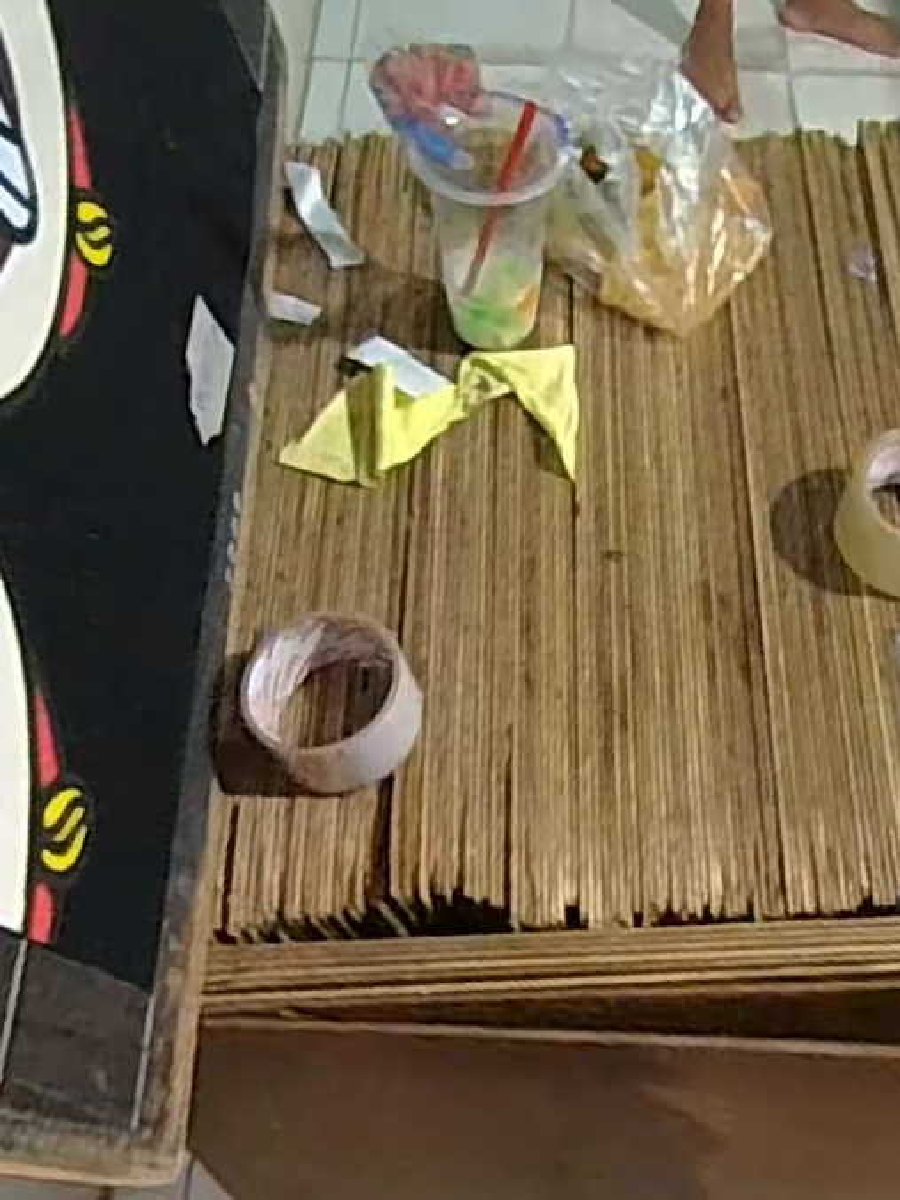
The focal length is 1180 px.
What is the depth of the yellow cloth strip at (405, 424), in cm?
74.6
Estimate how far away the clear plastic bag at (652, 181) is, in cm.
79.3
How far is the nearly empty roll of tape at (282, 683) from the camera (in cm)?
63.0
